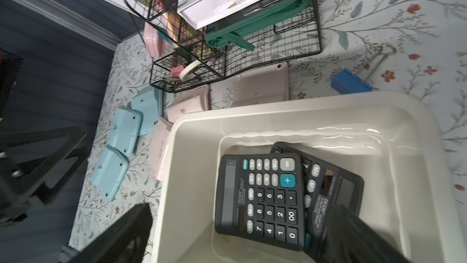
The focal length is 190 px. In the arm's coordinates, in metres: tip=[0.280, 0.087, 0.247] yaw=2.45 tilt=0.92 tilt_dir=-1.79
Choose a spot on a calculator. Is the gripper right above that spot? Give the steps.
Calculator: pixel (259, 193)
Where the gripper would land: (318, 189)
Offset right in the picture ≈ -0.087 m
Offset up in the picture ≈ -0.008 m
Picture right, in the arm's axes = (cos(yaw), sin(yaw)) = (cos(2.45), sin(2.45)) = (-0.770, 0.638)
Picture up, in the arm's axes = (-sin(yaw), cos(yaw)) = (-0.638, -0.770)
Move = offset right × picture right + offset up × picture up = -0.087 × (-0.770, 0.638) + (-0.008) × (-0.638, -0.770) = (0.072, -0.049) m
New position = tip + move = (0.280, 0.087) + (0.072, -0.049) = (0.352, 0.038) m
Distance to move = √(0.072² + (-0.049)²) = 0.087 m
Lined up (within 0.02 m)? 0.087 ≥ 0.02, so no
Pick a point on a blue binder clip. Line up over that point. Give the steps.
Blue binder clip: pixel (347, 84)
Where the gripper would land: (318, 189)
Offset right in the picture ≈ 0.058 m
Offset up in the picture ≈ 0.144 m
Picture right, in the arm's axes = (cos(yaw), sin(yaw)) = (cos(2.45), sin(2.45)) = (-0.770, 0.638)
Picture up, in the arm's axes = (-sin(yaw), cos(yaw)) = (-0.638, -0.770)
Move = offset right × picture right + offset up × picture up = 0.058 × (-0.770, 0.638) + 0.144 × (-0.638, -0.770) = (-0.137, -0.074) m
New position = tip + move = (0.280, 0.087) + (-0.137, -0.074) = (0.143, 0.013) m
Distance to move = √((-0.137)² + (-0.074)²) = 0.156 m
Lined up already (within 0.02 m)? 0.156 ≥ 0.02, so no
